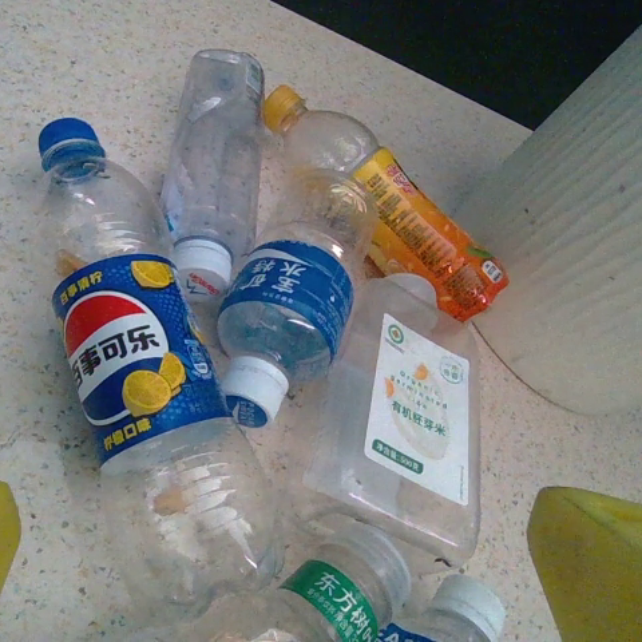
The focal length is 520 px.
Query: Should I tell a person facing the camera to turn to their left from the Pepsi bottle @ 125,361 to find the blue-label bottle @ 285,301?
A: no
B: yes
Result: B
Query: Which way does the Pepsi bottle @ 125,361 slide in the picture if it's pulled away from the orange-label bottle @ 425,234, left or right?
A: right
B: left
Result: B
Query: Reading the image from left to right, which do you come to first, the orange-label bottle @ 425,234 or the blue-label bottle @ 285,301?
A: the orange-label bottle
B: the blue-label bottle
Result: B
